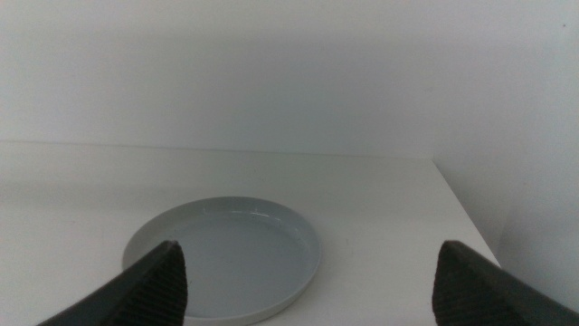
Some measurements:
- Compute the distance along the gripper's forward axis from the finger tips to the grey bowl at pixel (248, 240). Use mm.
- ~279 mm
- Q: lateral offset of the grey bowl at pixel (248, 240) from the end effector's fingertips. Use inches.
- 1.9 in left
